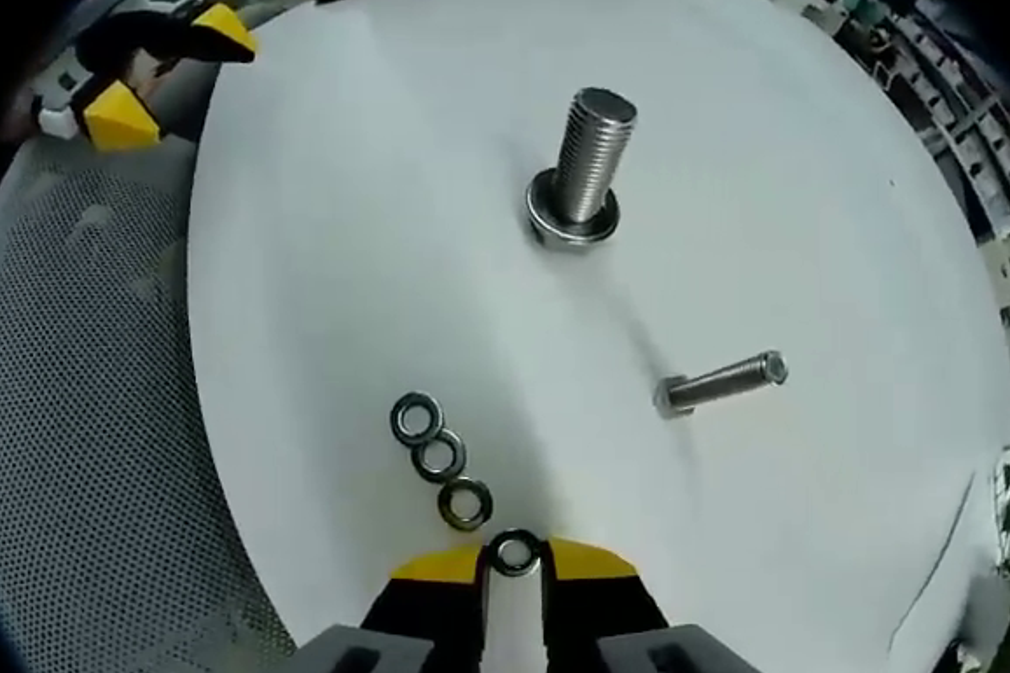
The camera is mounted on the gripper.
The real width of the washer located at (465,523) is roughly 2 cm.
